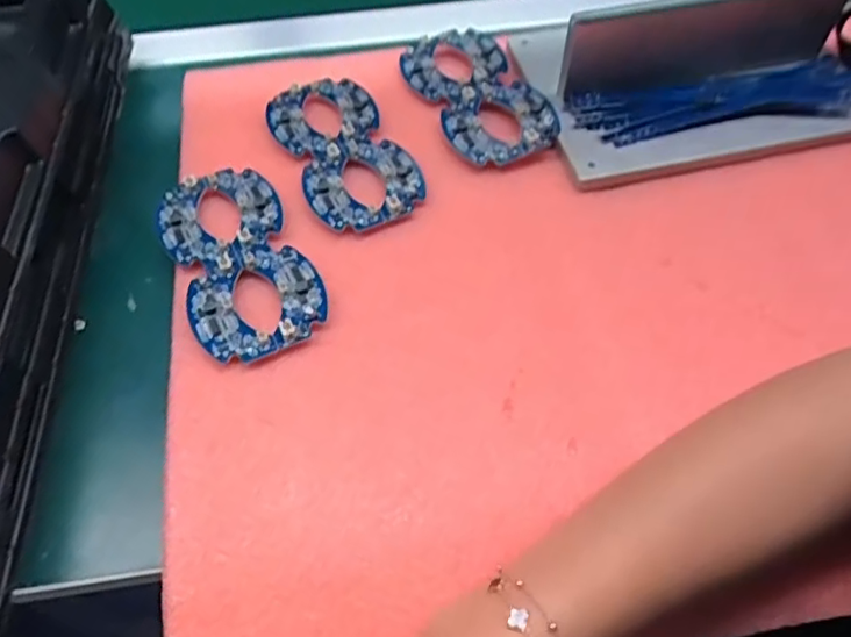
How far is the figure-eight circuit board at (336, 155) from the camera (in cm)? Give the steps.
Edges: (304, 84), (384, 225)
Real span ≈ 9.8 cm
Apparent span = √((384 − 304)² + (225 − 84)²) = 162 px
Focal length ≈ 660 px
Depth = focal length × real span / apparent span = 660 × 9.8 / 162 = 39.9 cm
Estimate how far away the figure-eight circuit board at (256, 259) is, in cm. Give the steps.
Edges: (212, 173), (273, 354)
Real span ≈ 10.1 cm
Apparent span = √((273 − 212)² + (354 − 173)²) = 191 px
Depth = focal length × real span / apparent span = 660 × 10.1 / 191 = 34.9 cm
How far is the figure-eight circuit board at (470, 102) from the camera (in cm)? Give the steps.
Edges: (436, 35), (523, 159)
Real span ≈ 9.7 cm
Apparent span = √((523 − 436)² + (159 − 35)²) = 151 px
Depth = focal length × real span / apparent span = 660 × 9.7 / 151 = 42.4 cm
